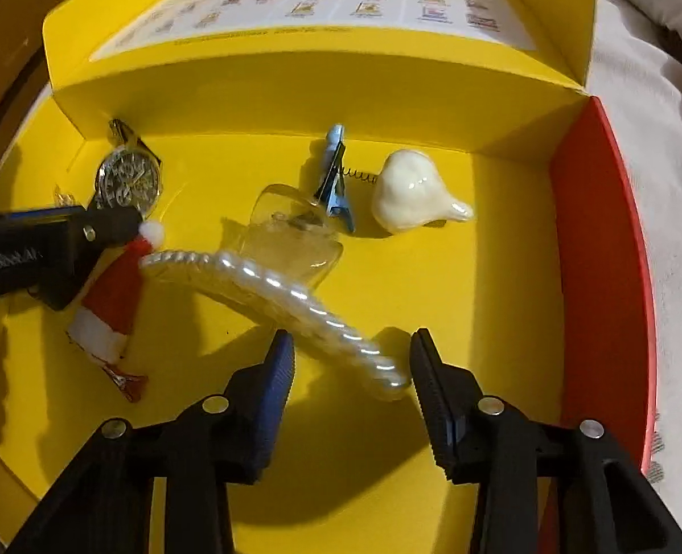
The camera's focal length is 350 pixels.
Could you estimate how far the point at 306,82 is from the camera? Report lengths in millimeters. Answer: 144 mm
Of the two, the point at 583,25 and the point at 545,150, which one is farther back? Answer: The point at 545,150
Which one's nearer, the point at 559,393 or the point at 619,351? Answer: The point at 619,351
depth of the point at 90,292
Report lengths in millimeters. Answer: 127 mm
The point at 619,351 is how far from the point at 583,25? Report lengths in millimeters. Answer: 136 mm
How far is the point at 73,399 from me, looking through this camera? Report lengths in millimeters. Answer: 133 mm
Please determine how far apart the point at 73,399 and the point at 90,292 are. Report lengths in millimeters. Answer: 62 mm
